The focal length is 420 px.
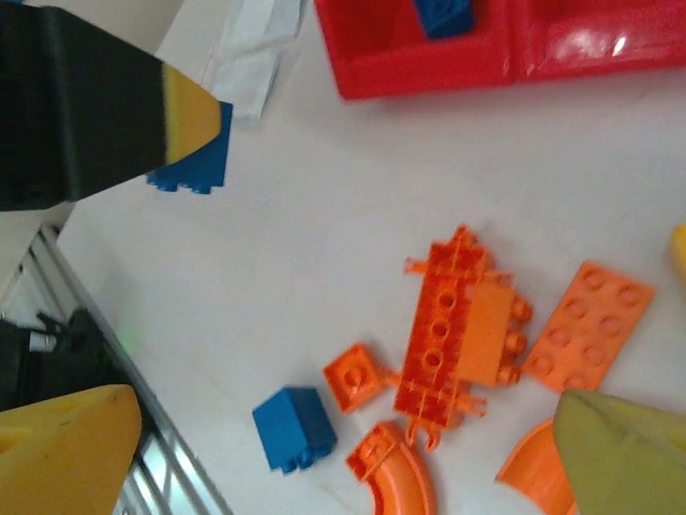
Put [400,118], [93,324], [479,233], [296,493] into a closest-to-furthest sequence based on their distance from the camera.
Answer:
[479,233] → [296,493] → [400,118] → [93,324]

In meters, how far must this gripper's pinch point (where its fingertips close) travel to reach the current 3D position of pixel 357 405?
0.163

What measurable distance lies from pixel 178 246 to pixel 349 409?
25.0cm

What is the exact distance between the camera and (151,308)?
0.407 meters

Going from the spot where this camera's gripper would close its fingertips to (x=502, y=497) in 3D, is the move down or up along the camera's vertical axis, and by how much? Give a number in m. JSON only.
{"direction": "down", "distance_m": 0.084}

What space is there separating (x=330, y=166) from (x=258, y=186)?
0.075 m

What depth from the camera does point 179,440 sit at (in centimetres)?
34.0

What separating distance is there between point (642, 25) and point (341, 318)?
0.221 meters

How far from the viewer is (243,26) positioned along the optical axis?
440 millimetres

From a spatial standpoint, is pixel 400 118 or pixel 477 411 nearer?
pixel 477 411

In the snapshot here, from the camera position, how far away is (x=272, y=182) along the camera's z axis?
0.358 meters

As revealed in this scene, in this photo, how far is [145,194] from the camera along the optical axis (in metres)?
0.471

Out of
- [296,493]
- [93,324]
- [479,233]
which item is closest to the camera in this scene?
[479,233]

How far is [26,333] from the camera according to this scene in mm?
359

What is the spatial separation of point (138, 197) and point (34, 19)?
0.378m

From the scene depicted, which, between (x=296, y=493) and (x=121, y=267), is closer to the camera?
(x=296, y=493)

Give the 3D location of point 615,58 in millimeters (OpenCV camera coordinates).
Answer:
(132, -95, 199)

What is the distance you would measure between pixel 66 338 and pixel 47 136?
0.400m

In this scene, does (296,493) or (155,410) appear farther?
(155,410)

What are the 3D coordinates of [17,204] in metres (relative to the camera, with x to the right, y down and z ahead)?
(-0.106, -0.017, 0.136)

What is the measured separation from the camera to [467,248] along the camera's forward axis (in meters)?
0.225

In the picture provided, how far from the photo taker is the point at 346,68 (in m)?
0.282

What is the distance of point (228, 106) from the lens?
186 mm

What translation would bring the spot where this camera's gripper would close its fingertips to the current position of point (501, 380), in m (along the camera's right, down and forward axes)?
(0.073, 0.024, 0.102)

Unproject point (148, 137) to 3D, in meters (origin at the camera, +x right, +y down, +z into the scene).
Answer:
(-0.069, -0.043, 0.150)

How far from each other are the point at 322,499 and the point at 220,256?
0.690 feet

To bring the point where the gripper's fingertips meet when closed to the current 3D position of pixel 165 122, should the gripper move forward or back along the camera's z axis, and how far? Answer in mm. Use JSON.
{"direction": "forward", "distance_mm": 59}
